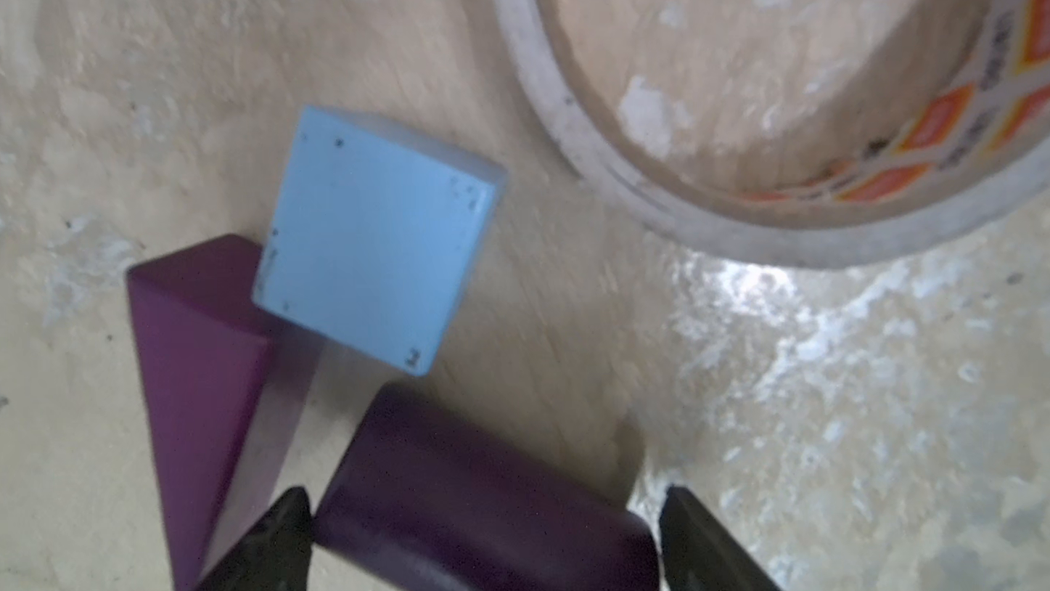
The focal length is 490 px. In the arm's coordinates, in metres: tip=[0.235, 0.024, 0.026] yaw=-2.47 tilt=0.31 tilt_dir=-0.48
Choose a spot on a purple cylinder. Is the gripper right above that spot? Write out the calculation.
Purple cylinder: pixel (479, 552)
Where the gripper would land: (490, 525)
Error right in the image ≈ -0.001 m
Error up in the image ≈ 0.001 m
Image right, in the arm's axes = (cos(yaw), sin(yaw)) = (cos(-2.47), sin(-2.47)) = (-0.783, -0.622)
Image up, in the arm's axes = (-sin(yaw), cos(yaw)) = (0.622, -0.783)
Move = error right * image right + error up * image up = -0.001 * (-0.783, -0.622) + 0.001 * (0.622, -0.783) = (0.001, 0.000) m
Target = tip + move = (0.235, 0.024) + (0.001, 0.000) = (0.236, 0.024) m
Distance to move = sqrt(0.001^2 + 0.000^2) = 0.001 m
Lined up (within 0.02 m)? 0.001 < 0.02, so yes
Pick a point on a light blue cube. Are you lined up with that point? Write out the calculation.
Light blue cube: pixel (381, 237)
Where the gripper would land: (490, 525)
Error right in the image ≈ -0.015 m
Error up in the image ≈ 0.054 m
Image right, in the arm's axes = (cos(yaw), sin(yaw)) = (cos(-2.47), sin(-2.47)) = (-0.783, -0.622)
Image up, in the arm's axes = (-sin(yaw), cos(yaw)) = (0.622, -0.783)
Move = error right * image right + error up * image up = -0.015 * (-0.783, -0.622) + 0.054 * (0.622, -0.783) = (0.045, -0.033) m
Target = tip + move = (0.235, 0.024) + (0.045, -0.033) = (0.280, -0.009) m
Distance to move = sqrt(0.045^2 + (-0.033)^2) = 0.056 m
Lined up (within 0.02 m)? 0.056 >= 0.02, so no
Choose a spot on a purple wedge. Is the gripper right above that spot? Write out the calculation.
Purple wedge: pixel (199, 378)
Where the gripper would land: (490, 525)
Error right in the image ≈ -0.046 m
Error up in the image ≈ 0.032 m
Image right, in the arm's axes = (cos(yaw), sin(yaw)) = (cos(-2.47), sin(-2.47)) = (-0.783, -0.622)
Image up, in the arm's axes = (-sin(yaw), cos(yaw)) = (0.622, -0.783)
Move = error right * image right + error up * image up = -0.046 * (-0.783, -0.622) + 0.032 * (0.622, -0.783) = (0.056, 0.004) m
Target = tip + move = (0.235, 0.024) + (0.056, 0.004) = (0.291, 0.028) m
Distance to move = sqrt(0.056^2 + 0.004^2) = 0.056 m
Lined up (within 0.02 m)? 0.056 >= 0.02, so no
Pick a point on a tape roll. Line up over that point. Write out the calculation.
Tape roll: pixel (522, 41)
Where the gripper would land: (490, 525)
Error right in the image ≈ 0.006 m
Error up in the image ≈ 0.081 m
Image right, in the arm's axes = (cos(yaw), sin(yaw)) = (cos(-2.47), sin(-2.47)) = (-0.783, -0.622)
Image up, in the arm's axes = (-sin(yaw), cos(yaw)) = (0.622, -0.783)
Move = error right * image right + error up * image up = 0.006 * (-0.783, -0.622) + 0.081 * (0.622, -0.783) = (0.046, -0.067) m
Target = tip + move = (0.235, 0.024) + (0.046, -0.067) = (0.281, -0.043) m
Distance to move = sqrt(0.046^2 + (-0.067)^2) = 0.081 m
Already lined up (within 0.02 m)? 0.081 >= 0.02, so no
